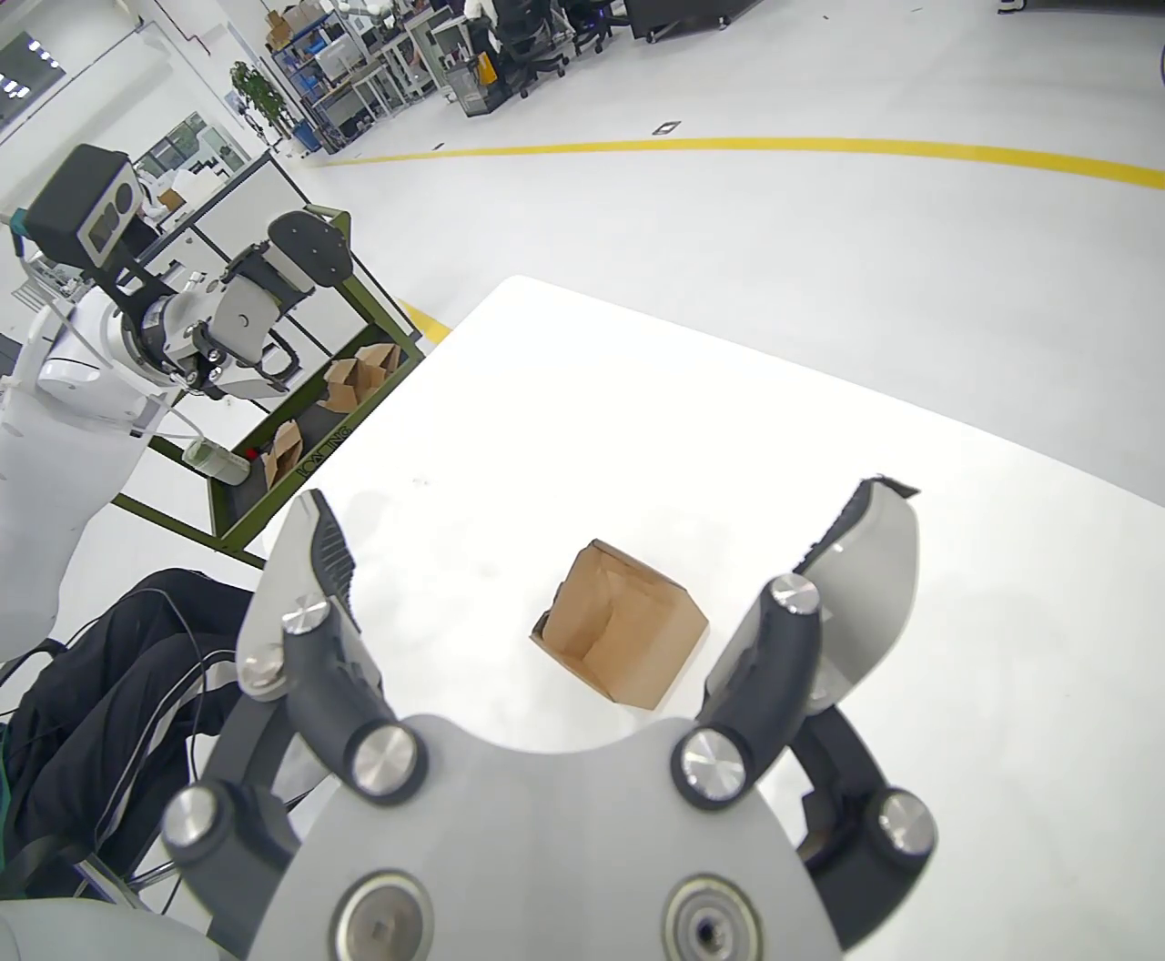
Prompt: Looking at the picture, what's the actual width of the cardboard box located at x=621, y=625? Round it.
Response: 11 centimetres

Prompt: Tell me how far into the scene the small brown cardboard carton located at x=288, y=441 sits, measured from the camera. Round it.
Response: 112 centimetres

